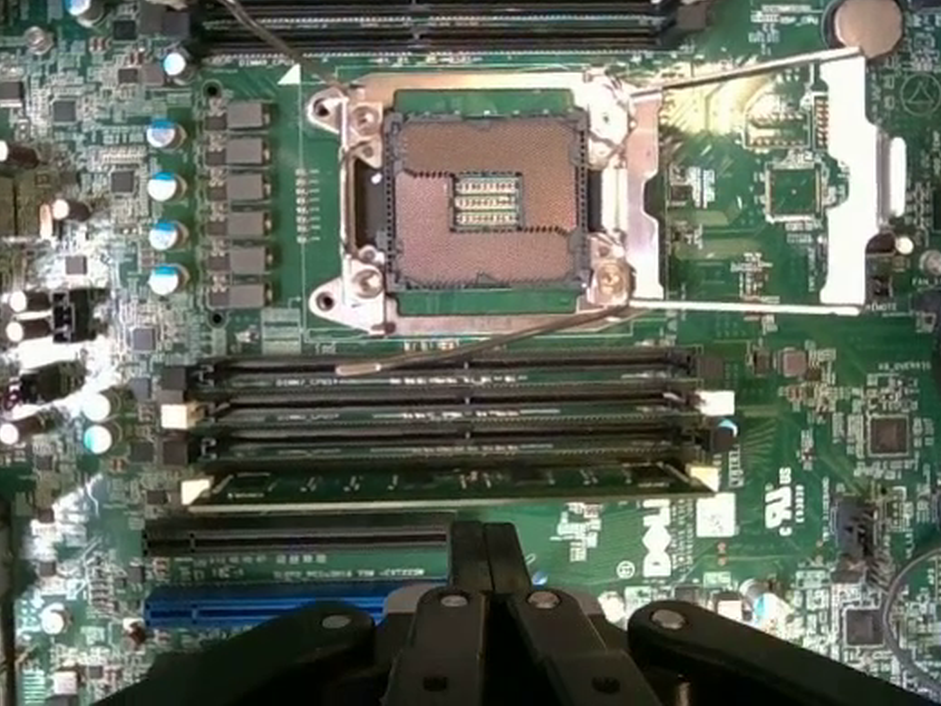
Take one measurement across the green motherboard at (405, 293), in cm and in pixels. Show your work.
True size ≈ 24.7 cm
Endpoints: (105, 301), (932, 280)
Apparent size = √((932 − 105)² + (301 − 280)²) = 827 px
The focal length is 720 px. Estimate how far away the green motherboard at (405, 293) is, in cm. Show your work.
Depth = focal length × true size / apparent size = 720 × 24.7 / 827 = 21.5 cm
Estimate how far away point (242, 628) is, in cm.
21.3
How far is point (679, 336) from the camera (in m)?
0.212
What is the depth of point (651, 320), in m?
0.212
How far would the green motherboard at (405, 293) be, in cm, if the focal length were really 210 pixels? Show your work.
Depth = focal length × true size / apparent size = 210 × 24.7 / 827 = 6.3 cm
